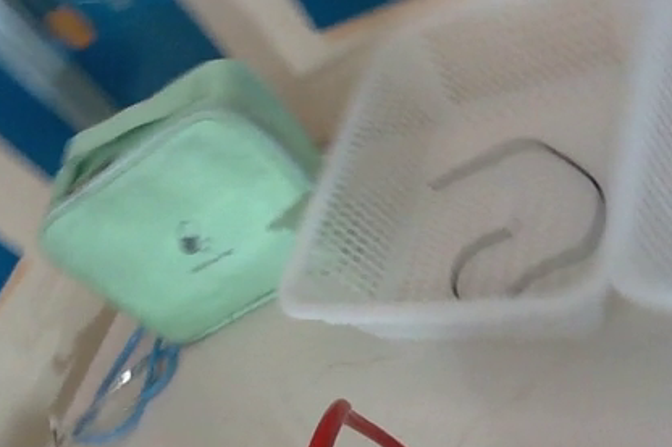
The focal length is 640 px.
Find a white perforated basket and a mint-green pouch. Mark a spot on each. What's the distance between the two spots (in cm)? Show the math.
White perforated basket: at (441, 194), depth ≈ 61.4 cm
Mint-green pouch: at (172, 218), depth ≈ 59.5 cm
Gap in the image plane ≈ 25.9 cm
Depth gap = 61.4 - 59.5 = 1.9 cm
Distance = sqrt(gap in the image plane^2 + depth gap^2) = sqrt(25.9^2 + 1.9^2) = 26.0 cm
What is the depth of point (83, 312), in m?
0.930
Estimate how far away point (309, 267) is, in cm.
53.8
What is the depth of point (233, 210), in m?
0.590
